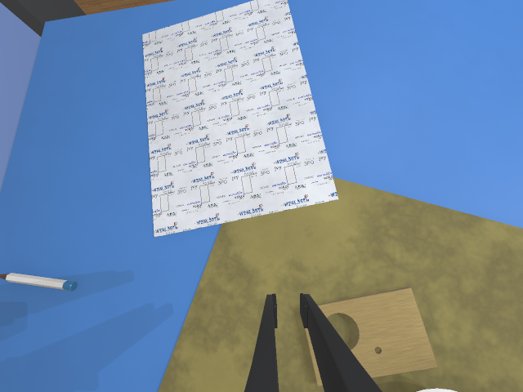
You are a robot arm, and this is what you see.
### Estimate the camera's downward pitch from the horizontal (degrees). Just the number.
72

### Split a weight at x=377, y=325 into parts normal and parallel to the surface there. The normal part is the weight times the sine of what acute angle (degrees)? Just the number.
90

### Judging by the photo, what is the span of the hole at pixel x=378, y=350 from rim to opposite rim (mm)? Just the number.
6

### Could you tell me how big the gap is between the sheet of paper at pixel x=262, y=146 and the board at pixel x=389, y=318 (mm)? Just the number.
96

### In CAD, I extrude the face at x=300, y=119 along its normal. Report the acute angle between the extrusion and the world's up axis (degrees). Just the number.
0

